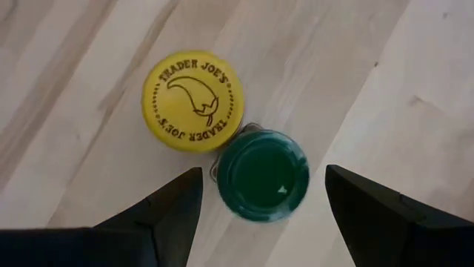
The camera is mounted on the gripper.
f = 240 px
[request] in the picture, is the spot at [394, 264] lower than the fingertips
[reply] Yes
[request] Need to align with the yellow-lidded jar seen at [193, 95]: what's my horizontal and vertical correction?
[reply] 3.1cm to the left; 3.4cm up
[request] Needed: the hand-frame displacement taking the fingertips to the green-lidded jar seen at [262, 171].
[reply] 0.1cm to the right; 0.0cm up; 0.3cm forward
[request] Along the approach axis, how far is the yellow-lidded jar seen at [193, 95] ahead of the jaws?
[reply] Roughly 1.5cm
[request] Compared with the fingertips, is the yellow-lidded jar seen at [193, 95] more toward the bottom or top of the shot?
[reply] Top
